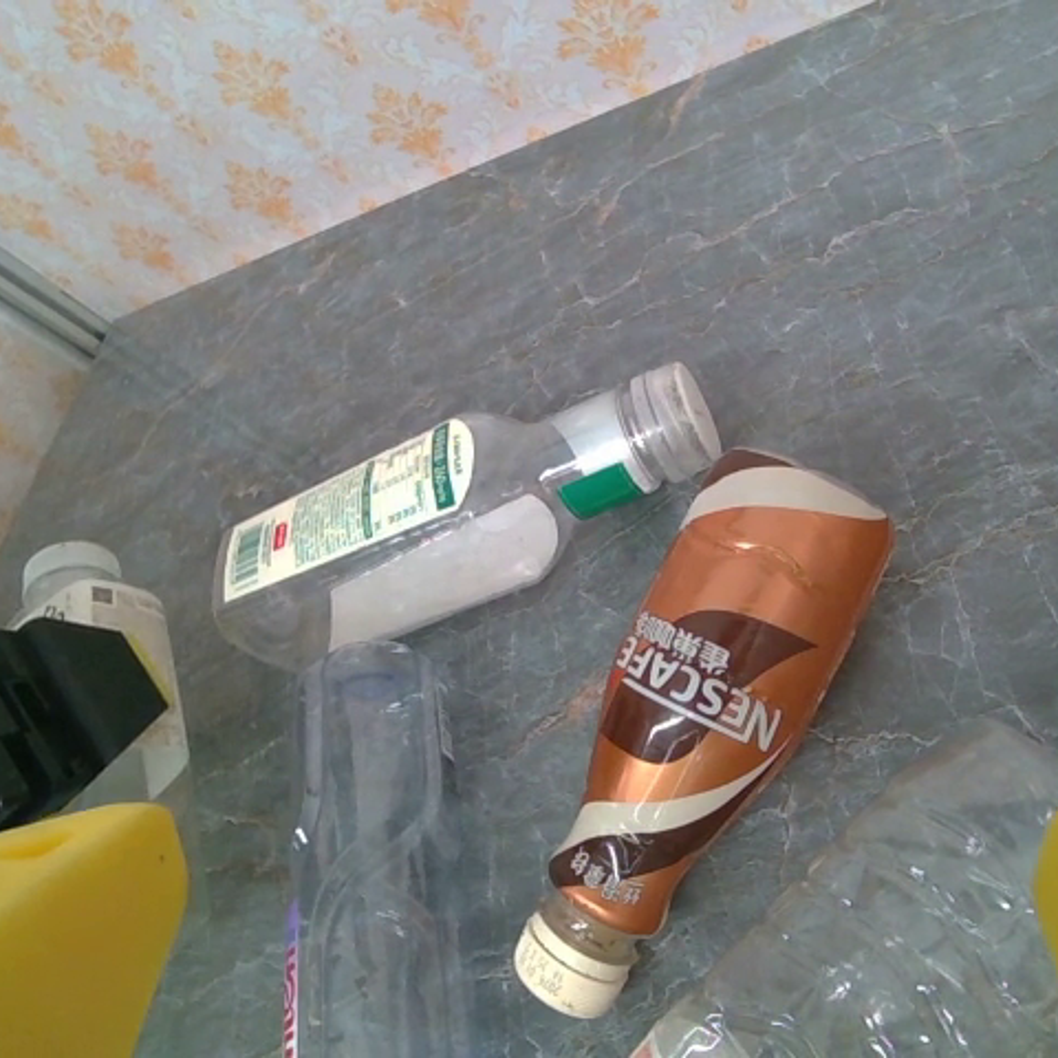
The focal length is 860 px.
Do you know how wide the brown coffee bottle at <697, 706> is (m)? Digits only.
0.050
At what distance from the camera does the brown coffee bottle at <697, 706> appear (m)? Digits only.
0.226
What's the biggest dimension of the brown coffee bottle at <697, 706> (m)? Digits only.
0.163
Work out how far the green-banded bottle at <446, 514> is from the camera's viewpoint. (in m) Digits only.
0.301
